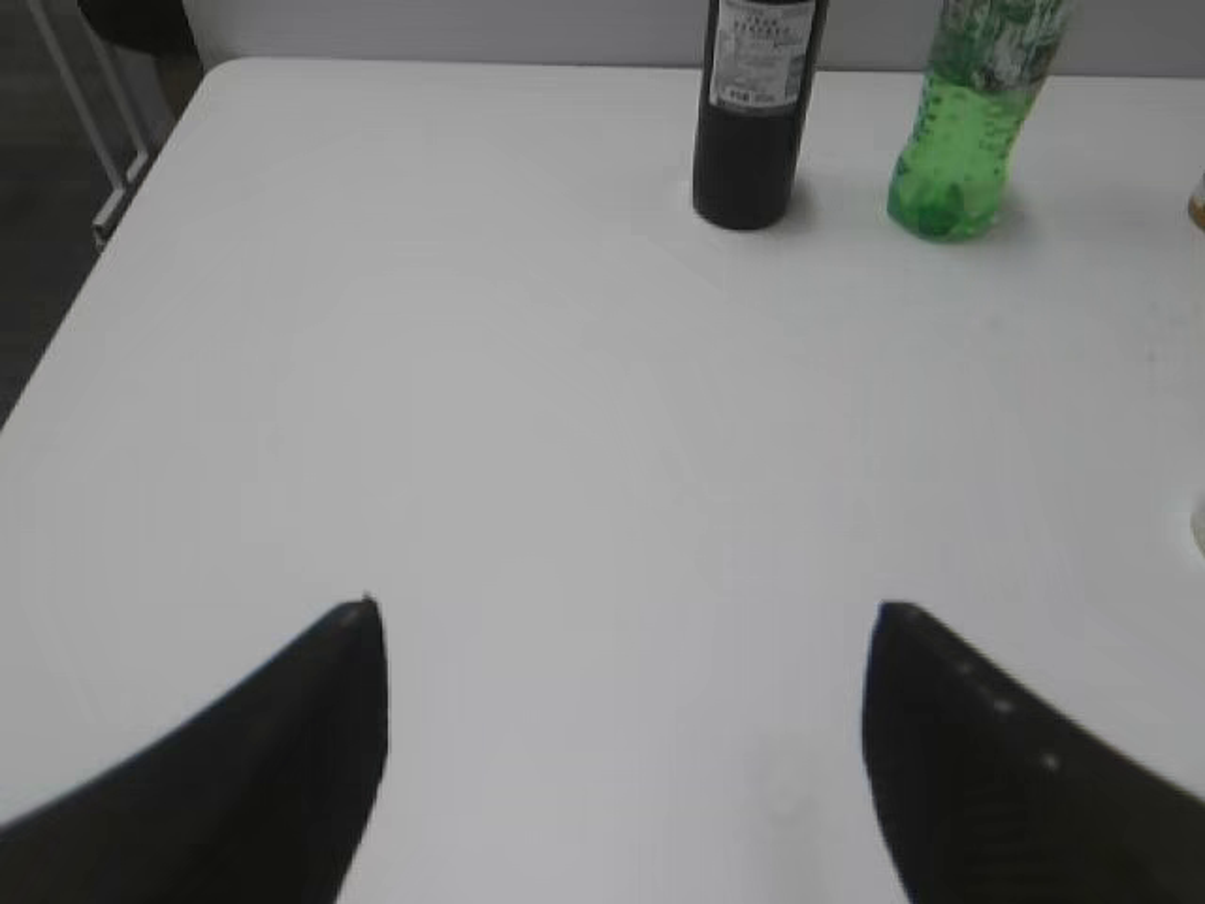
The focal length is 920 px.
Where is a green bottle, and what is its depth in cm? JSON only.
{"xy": [993, 46], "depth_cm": 45.0}
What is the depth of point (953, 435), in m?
0.443
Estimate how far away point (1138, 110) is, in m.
0.634
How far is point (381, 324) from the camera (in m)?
0.482
